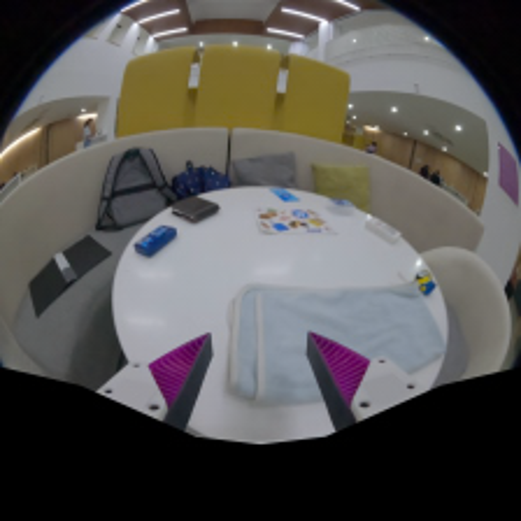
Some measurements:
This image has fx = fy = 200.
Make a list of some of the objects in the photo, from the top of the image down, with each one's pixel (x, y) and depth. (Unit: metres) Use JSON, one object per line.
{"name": "gray cushion", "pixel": [277, 170], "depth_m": 1.188}
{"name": "dark blue bag", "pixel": [196, 180], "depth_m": 1.063}
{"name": "yellow green cushion", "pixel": [345, 182], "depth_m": 1.179}
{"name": "gray backpack", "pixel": [136, 189], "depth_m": 0.903}
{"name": "blue card", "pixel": [282, 194], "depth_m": 0.726}
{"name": "sticker sheet", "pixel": [270, 222], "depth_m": 0.539}
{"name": "blue pencil case", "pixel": [161, 236], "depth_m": 0.403}
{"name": "light blue towel", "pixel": [268, 352], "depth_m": 0.249}

